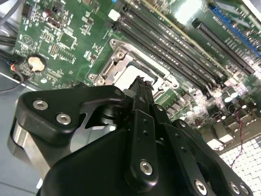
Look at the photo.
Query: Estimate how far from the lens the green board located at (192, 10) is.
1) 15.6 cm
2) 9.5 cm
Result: 1
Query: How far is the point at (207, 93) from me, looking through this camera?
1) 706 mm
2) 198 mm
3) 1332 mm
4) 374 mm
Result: 2
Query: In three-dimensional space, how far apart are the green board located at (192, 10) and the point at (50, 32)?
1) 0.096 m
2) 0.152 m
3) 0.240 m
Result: 2
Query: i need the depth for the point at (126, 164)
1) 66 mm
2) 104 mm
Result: 1
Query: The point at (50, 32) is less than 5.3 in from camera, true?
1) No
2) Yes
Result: 1
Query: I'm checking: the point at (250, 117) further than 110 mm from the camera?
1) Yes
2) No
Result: 1
